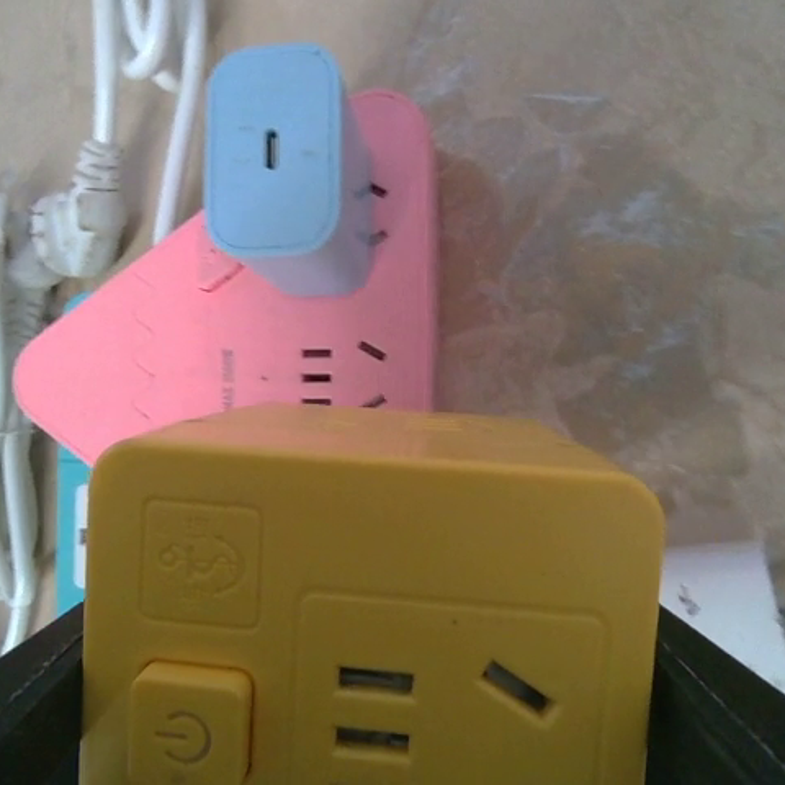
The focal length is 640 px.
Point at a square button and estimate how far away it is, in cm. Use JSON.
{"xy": [200, 579], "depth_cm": 6.5}
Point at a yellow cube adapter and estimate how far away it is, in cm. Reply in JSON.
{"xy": [337, 596], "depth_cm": 6.3}
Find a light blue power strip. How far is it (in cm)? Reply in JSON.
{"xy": [69, 527], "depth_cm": 20.9}
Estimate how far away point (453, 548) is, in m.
0.063
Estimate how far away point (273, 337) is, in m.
0.166
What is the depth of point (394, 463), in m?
0.063
